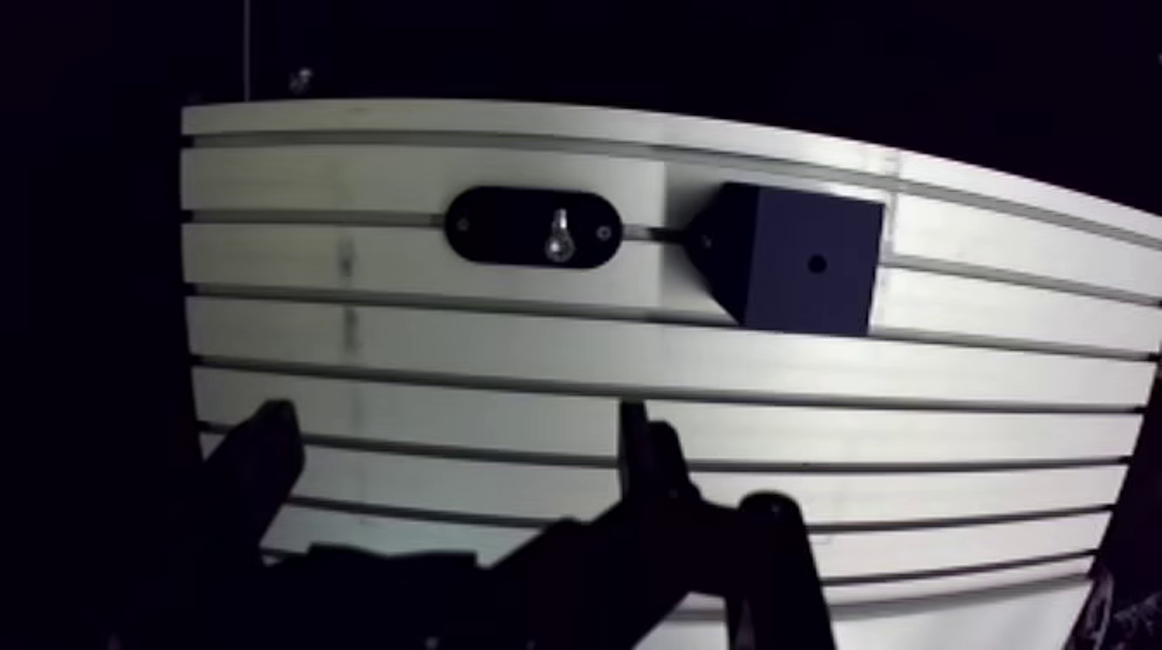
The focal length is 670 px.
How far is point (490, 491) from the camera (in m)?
0.44
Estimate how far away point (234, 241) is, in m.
0.39
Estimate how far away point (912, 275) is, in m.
0.41
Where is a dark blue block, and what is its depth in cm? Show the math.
Location: (780, 242)
Endpoints: (771, 329), (788, 190)
Apparent span = sqrt((788 - 771)^2 + (329 - 190)^2) = 140 px
Actual span: about 7.4 cm
Depth = focal length * actual span / apparent span = 670 * 7.4 / 140 = 35.4 cm
